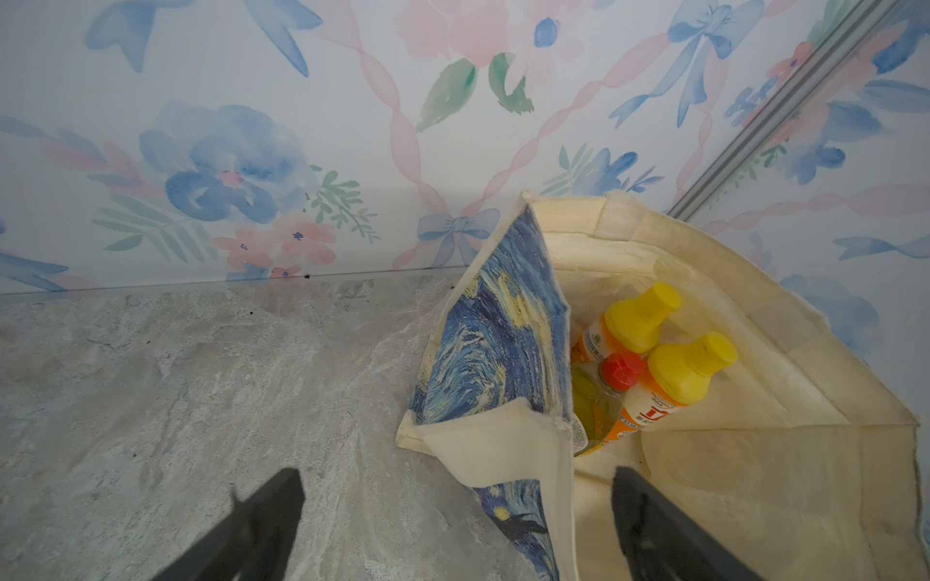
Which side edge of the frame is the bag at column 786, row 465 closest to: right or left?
right

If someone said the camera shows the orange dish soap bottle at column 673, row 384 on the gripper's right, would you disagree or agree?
agree

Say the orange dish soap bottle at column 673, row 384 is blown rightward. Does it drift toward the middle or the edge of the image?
the edge

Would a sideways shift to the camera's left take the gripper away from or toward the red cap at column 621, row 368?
away from

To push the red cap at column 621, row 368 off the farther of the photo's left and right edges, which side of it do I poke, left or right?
right

